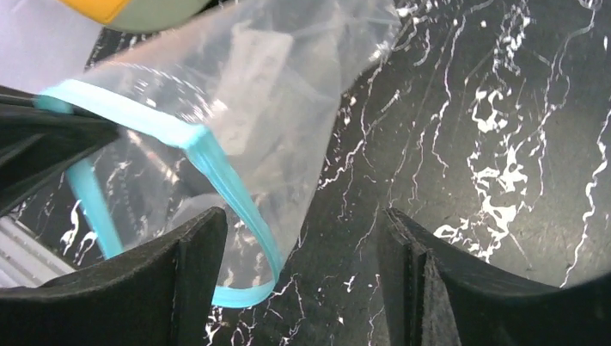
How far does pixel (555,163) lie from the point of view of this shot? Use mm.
305 mm.

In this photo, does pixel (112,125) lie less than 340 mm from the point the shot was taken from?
Yes.

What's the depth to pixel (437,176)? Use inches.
13.4 in.

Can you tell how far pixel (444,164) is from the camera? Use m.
0.341 m.

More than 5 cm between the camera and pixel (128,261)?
Yes.

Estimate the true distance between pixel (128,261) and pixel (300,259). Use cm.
29.6 cm.

